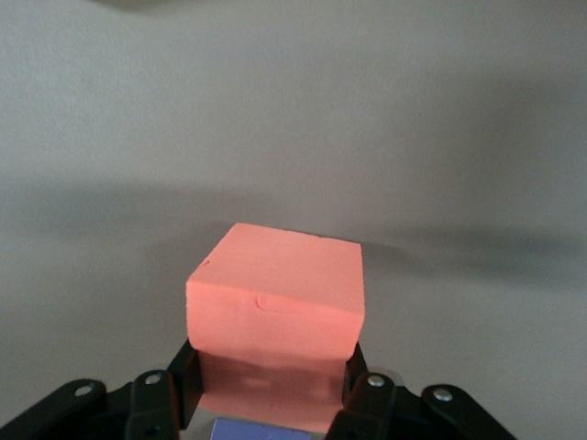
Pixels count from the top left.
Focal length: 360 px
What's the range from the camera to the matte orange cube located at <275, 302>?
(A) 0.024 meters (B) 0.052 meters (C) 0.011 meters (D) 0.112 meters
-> D
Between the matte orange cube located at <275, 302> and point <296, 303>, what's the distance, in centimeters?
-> 0.7 centimeters
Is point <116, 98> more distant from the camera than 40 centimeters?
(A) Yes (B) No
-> B
